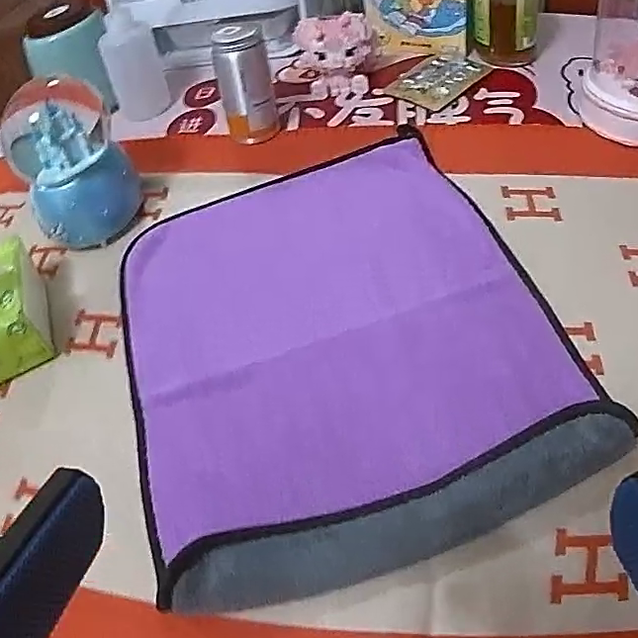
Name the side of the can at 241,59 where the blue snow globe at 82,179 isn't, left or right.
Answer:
Right
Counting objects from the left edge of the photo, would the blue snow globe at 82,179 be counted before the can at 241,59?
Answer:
Yes
